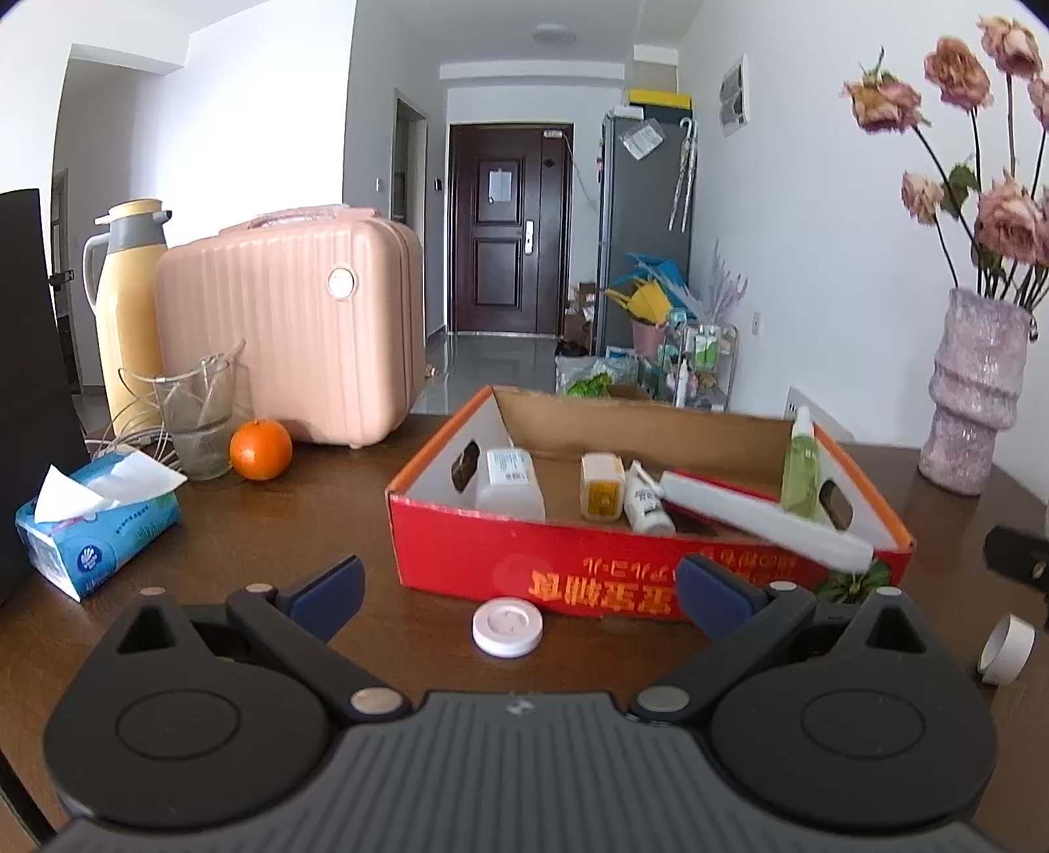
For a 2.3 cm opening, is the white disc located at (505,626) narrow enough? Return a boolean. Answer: false
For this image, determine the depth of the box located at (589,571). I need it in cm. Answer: 26.6 cm
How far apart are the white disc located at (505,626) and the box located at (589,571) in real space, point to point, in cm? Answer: 5.7 cm
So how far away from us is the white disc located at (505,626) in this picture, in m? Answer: 0.265 m
